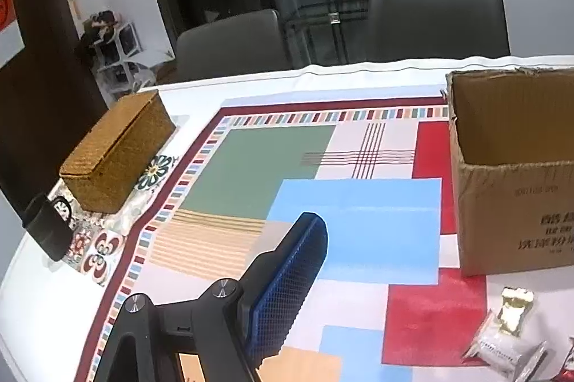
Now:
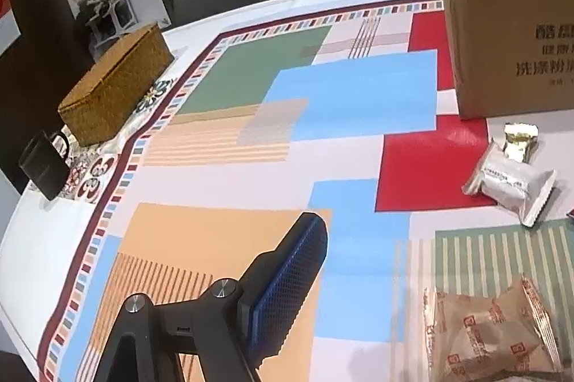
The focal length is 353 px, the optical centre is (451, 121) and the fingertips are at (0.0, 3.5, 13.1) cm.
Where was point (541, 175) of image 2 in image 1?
[531, 349]
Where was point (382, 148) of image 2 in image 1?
[387, 299]
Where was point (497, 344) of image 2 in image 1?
out of view
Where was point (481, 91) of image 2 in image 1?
[483, 260]
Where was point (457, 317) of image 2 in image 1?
out of view
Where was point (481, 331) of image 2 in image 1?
out of view
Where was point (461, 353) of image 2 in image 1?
out of view
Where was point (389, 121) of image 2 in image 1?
[392, 269]
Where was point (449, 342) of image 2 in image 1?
out of view
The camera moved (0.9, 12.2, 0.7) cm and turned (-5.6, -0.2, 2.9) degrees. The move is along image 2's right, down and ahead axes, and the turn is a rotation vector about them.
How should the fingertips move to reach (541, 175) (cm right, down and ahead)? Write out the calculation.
Match in image 1: (531, 349)
Lens distortion: too large to triangulate
Depth ≈ 25.1 cm
Right of the camera ≈ 6.6 cm
Down from the camera ≈ 3.9 cm
From the fingertips = (right, down, depth) - fingertips = (6.6, 3.9, 25.1) - (0.0, 3.5, 13.1) = (6.6, 0.4, 12.0) cm
Between the fingers? no
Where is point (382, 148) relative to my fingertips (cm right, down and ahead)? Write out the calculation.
Match in image 1: (387, 299)
Lens distortion: too large to triangulate
Depth ≈ 32.1 cm
Right of the camera = (x - centre x) × depth / focal length = (382 - 451) × 32.1 / 353 = -6.3 cm
Down from the camera = (y - centre y) × depth / focal length = (148 - 121) × 32.1 / 353 = 2.5 cm
From the fingertips = (right, down, depth) - fingertips = (-6.3, 2.5, 32.1) - (0.0, 3.5, 13.1) = (-6.3, -1.0, 19.0) cm
Between the fingers? no
